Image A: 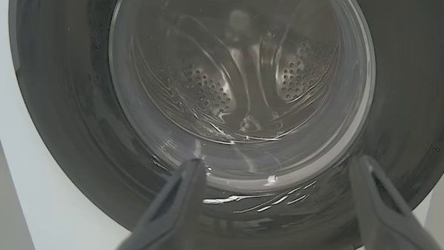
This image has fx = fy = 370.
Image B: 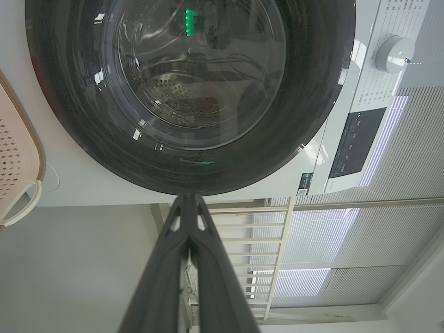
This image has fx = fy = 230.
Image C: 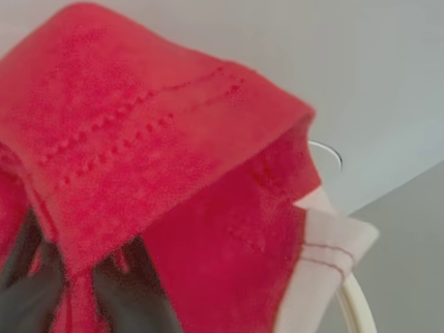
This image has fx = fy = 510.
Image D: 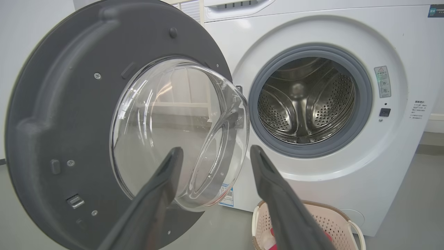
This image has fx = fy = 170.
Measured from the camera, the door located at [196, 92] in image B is 17 inches away.
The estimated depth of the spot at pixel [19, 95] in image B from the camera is 14 inches.
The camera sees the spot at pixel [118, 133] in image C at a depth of 4 inches.
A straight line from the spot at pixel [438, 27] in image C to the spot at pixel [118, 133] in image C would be 8 inches long.
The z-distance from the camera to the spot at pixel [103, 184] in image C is 3 inches.
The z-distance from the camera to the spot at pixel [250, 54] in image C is 10 inches.
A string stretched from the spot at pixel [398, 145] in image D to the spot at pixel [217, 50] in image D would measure 21 inches.
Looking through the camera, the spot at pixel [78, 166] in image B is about 18 inches away.
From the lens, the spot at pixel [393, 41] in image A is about 14 inches away.
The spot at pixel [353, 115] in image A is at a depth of 17 inches.
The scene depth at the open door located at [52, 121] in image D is 7 inches.
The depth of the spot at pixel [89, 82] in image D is 7 inches.
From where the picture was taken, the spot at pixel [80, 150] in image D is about 7 inches away.
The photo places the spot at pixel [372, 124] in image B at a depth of 18 inches.
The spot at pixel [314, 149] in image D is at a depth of 21 inches.
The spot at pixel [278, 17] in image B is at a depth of 13 inches.
